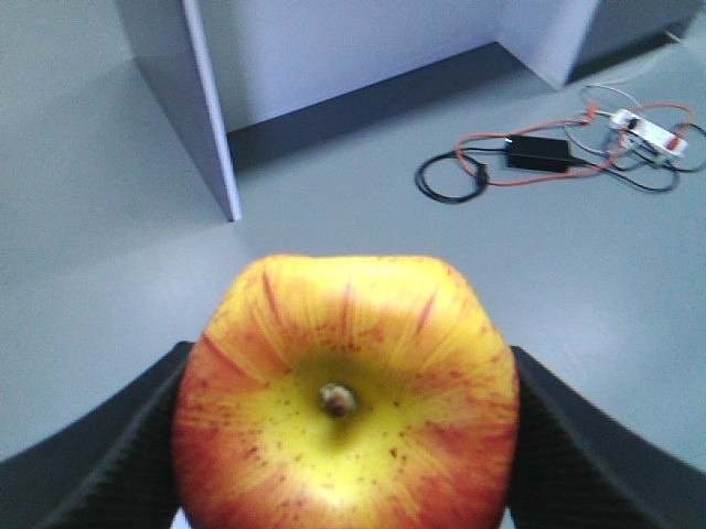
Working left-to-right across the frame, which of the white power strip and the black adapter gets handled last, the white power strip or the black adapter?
The white power strip
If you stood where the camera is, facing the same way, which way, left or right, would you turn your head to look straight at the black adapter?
Right
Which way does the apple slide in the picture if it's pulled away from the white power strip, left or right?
Left
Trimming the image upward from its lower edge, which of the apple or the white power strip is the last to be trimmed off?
The white power strip
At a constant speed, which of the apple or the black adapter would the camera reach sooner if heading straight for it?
The apple
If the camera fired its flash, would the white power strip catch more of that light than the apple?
No
